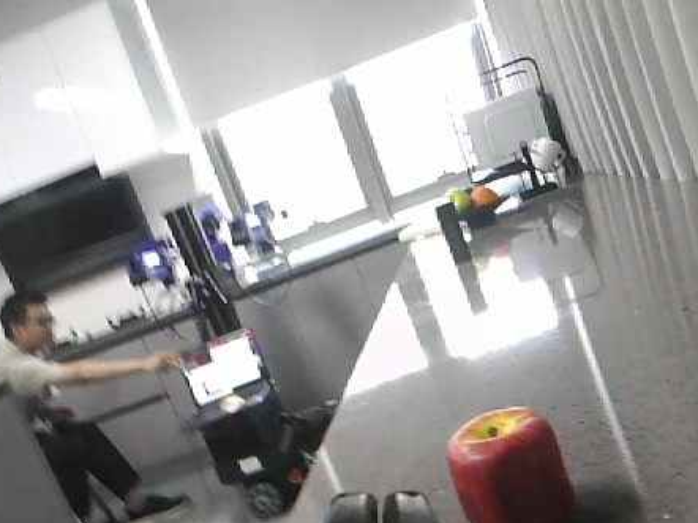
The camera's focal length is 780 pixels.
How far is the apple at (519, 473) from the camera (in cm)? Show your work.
Physical span ~ 5.8 cm
Edges: (458, 494), (563, 459)
Span in pixels = sqrt((563 - 458)**2 + (494 - 459)**2) = 111 px
Distance = focal length * physical span / span in pixels = 780 * 5.8 / 111 = 40.8 cm
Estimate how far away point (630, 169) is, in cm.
210.5
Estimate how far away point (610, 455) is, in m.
0.493
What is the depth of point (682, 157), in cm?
162.9
